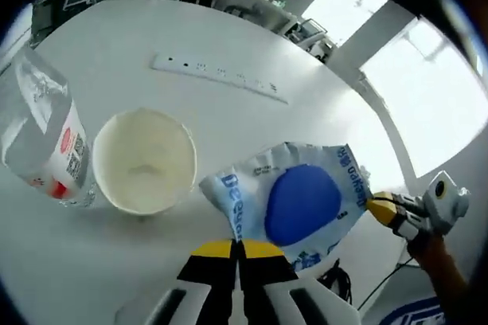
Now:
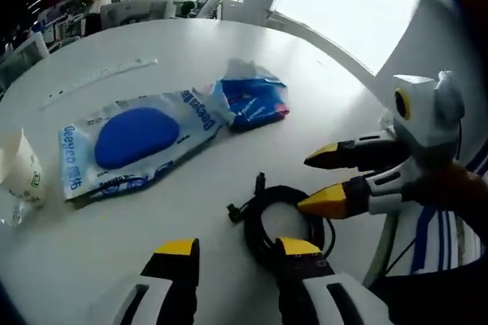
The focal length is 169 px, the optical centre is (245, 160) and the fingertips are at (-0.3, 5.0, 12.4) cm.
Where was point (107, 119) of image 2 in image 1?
[277, 171]
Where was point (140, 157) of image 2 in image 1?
[311, 232]
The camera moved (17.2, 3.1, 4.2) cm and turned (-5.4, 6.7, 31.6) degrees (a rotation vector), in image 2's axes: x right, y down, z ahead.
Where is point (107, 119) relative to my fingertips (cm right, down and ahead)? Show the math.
Match in image 1: (277, 171)
Lens distortion: too large to triangulate
Depth ≈ 17.2 cm
Right of the camera ≈ -19.2 cm
Down from the camera ≈ -5.6 cm
From the fingertips = (right, down, depth) − fingertips = (-19.2, -5.6, 17.2) − (-0.3, 5.0, 12.4) = (-18.9, -10.6, 4.8) cm
Between the fingers? no
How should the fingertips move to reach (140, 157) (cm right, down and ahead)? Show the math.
Match in image 1: (311, 232)
Lens distortion: too large to triangulate
Depth ≈ 16.9 cm
Right of the camera ≈ -12.1 cm
Down from the camera ≈ -0.3 cm
From the fingertips = (right, down, depth) − fingertips = (-12.1, -0.3, 16.9) − (-0.3, 5.0, 12.4) = (-11.8, -5.3, 4.5) cm
Between the fingers? no
